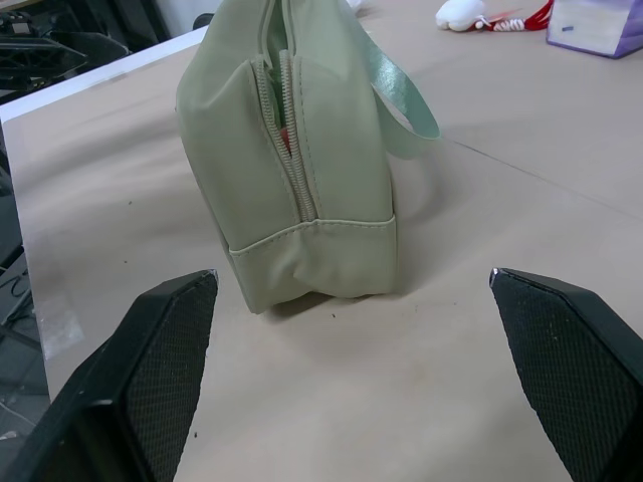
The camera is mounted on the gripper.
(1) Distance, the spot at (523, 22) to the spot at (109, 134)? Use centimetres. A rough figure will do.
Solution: Around 54 centimetres.
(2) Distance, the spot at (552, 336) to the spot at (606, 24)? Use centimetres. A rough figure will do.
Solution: Around 47 centimetres.
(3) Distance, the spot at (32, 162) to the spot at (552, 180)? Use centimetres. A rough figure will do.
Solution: Around 57 centimetres.
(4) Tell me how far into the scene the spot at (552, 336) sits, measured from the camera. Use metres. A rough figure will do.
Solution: I'd estimate 0.08 metres.
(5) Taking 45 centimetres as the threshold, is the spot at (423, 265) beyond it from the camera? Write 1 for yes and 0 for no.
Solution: 0
